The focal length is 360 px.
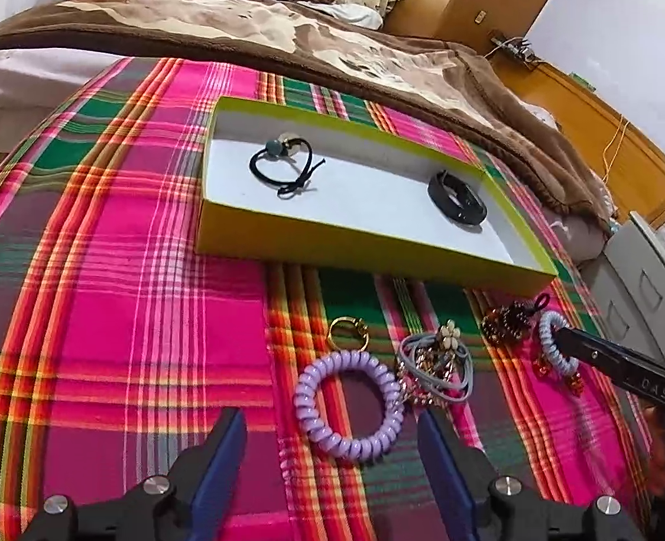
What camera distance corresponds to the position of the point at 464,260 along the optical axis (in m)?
0.225

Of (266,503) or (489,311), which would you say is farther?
(489,311)

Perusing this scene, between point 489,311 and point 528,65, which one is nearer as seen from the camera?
point 489,311

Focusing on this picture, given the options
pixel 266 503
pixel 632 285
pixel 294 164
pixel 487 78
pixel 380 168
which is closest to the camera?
pixel 266 503

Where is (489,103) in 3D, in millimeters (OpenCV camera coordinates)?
(631, -701, 1286)

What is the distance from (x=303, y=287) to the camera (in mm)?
196

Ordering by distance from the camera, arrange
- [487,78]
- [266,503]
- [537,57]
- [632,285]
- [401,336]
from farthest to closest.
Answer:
[537,57] > [487,78] > [632,285] > [401,336] > [266,503]

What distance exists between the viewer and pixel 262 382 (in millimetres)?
150

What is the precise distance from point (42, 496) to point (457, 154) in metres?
0.527

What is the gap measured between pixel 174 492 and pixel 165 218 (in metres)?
0.160

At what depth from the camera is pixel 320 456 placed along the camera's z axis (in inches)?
5.35

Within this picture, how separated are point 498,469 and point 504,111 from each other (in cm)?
138.8

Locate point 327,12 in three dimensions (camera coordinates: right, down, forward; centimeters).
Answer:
(-3.0, -165.7, 189.9)

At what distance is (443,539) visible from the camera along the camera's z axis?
12.3 centimetres

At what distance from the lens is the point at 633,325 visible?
75.6 centimetres

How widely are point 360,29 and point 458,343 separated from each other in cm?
192.9

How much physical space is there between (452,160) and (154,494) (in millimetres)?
369

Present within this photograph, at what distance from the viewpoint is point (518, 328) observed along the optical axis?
0.230 metres

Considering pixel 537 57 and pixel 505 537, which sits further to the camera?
pixel 537 57

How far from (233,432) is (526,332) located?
0.217 m

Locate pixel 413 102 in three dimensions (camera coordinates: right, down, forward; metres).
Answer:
(0.148, -0.317, 0.616)

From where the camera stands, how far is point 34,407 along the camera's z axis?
10.0cm

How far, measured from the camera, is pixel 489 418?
183 millimetres
